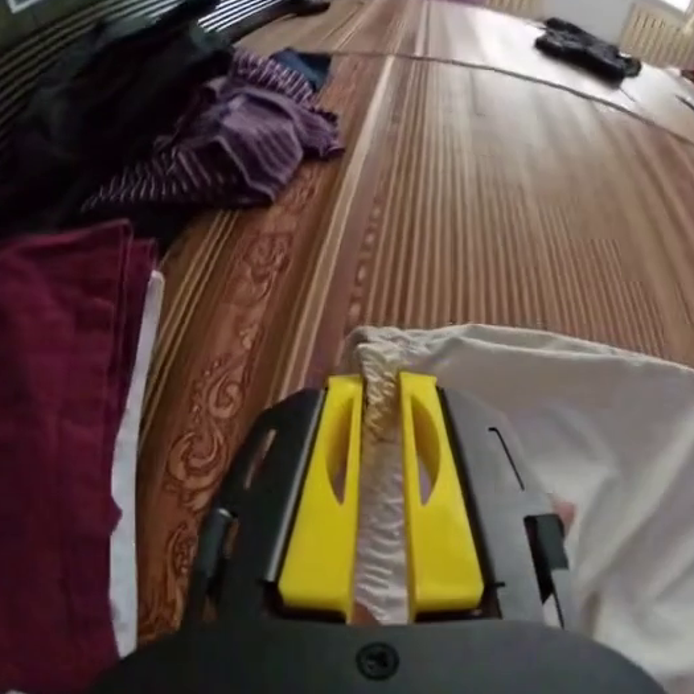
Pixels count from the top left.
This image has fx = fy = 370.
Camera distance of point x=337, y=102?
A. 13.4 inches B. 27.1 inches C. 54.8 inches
B

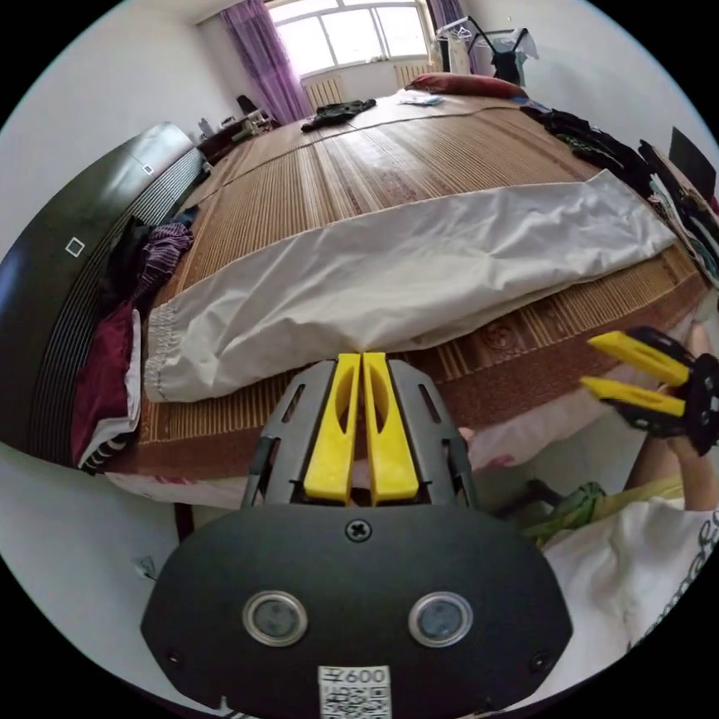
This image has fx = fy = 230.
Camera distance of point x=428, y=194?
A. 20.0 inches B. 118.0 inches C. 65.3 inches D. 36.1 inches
A

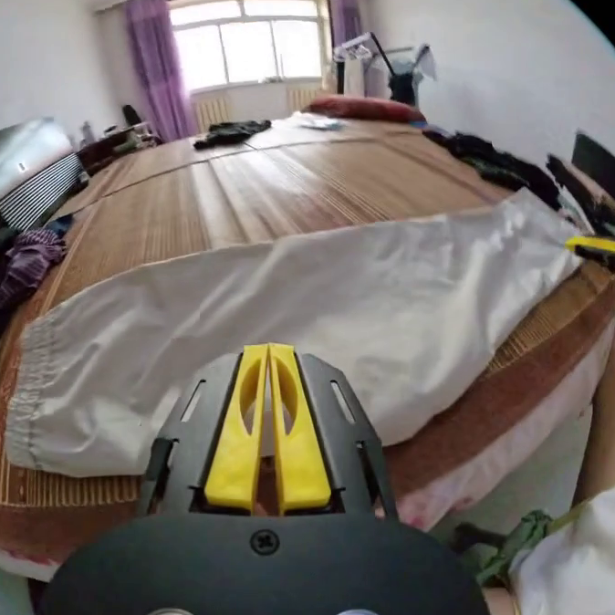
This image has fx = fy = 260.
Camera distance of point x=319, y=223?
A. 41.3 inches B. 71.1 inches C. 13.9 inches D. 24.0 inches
D

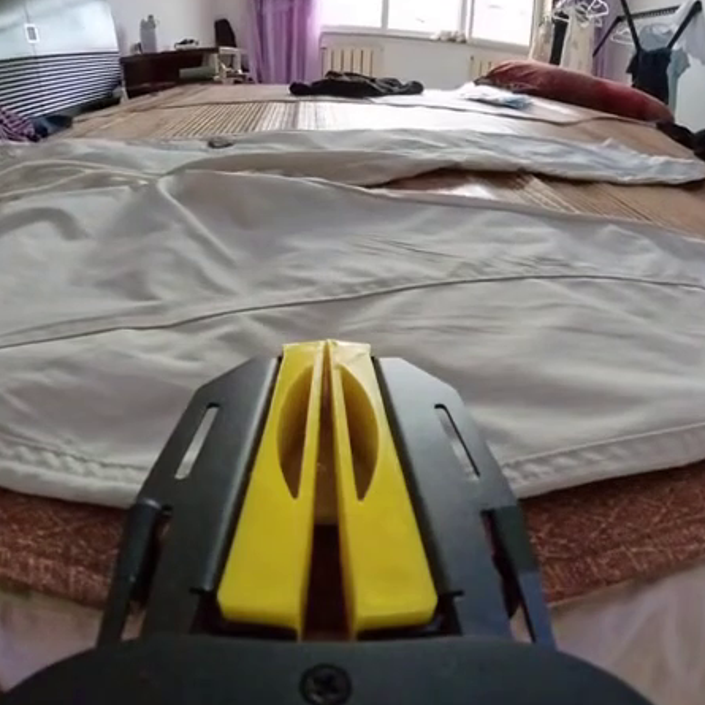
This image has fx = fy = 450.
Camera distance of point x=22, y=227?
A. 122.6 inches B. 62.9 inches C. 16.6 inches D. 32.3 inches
C

